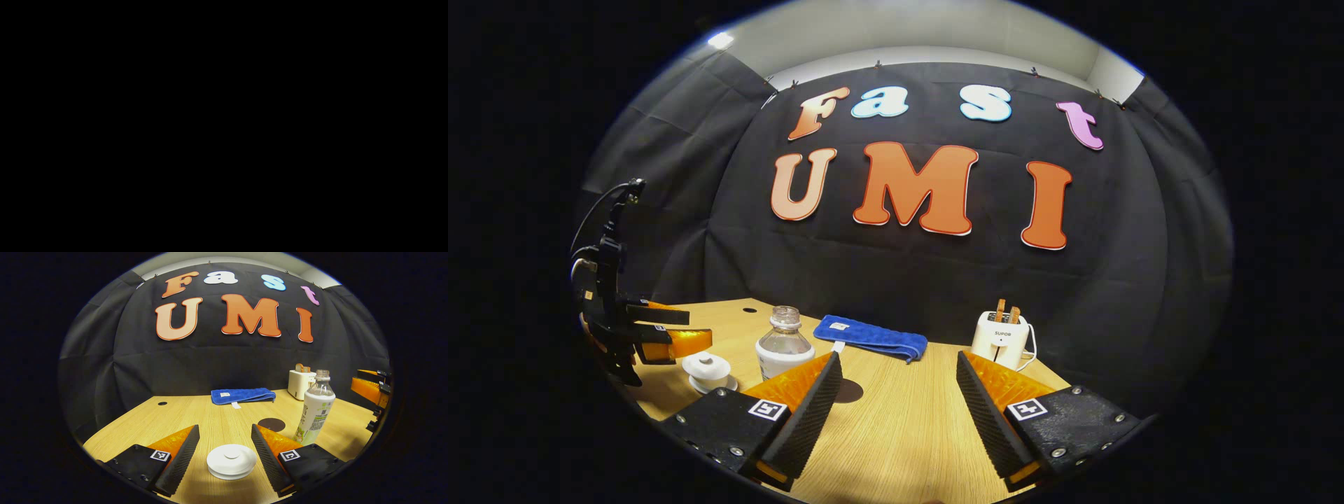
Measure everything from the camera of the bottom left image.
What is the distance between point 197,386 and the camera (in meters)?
0.602

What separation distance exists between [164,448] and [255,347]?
594 millimetres

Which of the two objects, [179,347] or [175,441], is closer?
[175,441]

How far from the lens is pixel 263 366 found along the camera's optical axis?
59.4 cm

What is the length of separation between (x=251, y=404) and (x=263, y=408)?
6.4 centimetres

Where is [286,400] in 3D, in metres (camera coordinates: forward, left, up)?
(0.488, -0.314, -0.119)

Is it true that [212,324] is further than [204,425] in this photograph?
Yes

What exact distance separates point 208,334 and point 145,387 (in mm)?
525

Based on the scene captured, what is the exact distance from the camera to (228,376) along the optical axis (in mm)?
598

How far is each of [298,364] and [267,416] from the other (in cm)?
38.3

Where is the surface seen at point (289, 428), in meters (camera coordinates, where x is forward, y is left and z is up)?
(0.277, -0.202, -0.174)

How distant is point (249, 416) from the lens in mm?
385

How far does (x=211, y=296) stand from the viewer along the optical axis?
0.452 meters

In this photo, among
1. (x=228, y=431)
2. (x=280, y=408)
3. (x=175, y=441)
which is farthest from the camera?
(x=280, y=408)

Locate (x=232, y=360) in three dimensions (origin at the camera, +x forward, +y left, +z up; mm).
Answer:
(572, -39, 110)

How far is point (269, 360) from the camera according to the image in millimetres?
580

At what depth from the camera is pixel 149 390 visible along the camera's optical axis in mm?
586

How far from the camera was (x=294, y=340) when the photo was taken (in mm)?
527

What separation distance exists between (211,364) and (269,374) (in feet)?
1.096

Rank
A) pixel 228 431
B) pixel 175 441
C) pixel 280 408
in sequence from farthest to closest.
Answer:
1. pixel 280 408
2. pixel 228 431
3. pixel 175 441

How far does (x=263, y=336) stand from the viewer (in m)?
0.541

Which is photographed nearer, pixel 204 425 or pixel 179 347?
pixel 204 425

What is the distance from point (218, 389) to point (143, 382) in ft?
1.563
